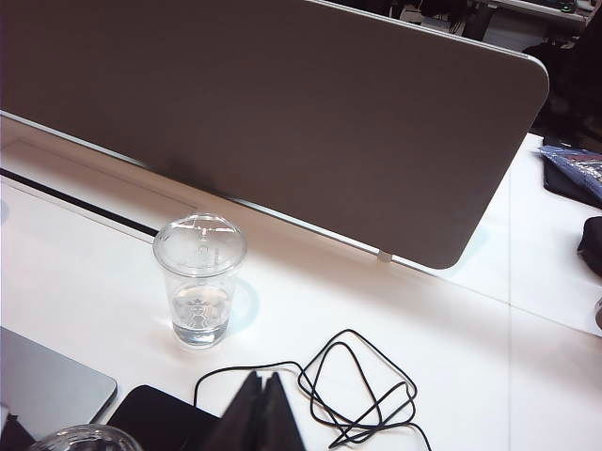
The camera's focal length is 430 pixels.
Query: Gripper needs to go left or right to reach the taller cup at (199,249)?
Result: Going by the photo, left.
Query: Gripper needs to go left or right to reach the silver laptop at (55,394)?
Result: Going by the photo, left.
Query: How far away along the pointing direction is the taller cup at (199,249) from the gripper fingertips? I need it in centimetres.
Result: 29.8 centimetres or so.
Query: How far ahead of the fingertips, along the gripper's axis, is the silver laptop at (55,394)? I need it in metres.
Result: 0.210 metres.
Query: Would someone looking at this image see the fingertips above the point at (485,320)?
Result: No.
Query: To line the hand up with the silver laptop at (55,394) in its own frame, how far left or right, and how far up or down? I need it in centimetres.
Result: You'd move 24.7 centimetres left and 28.8 centimetres down.
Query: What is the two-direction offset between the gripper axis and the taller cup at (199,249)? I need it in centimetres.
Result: It's 10.7 centimetres left and 17.1 centimetres down in the gripper's frame.
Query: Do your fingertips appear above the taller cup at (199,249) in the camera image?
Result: No.
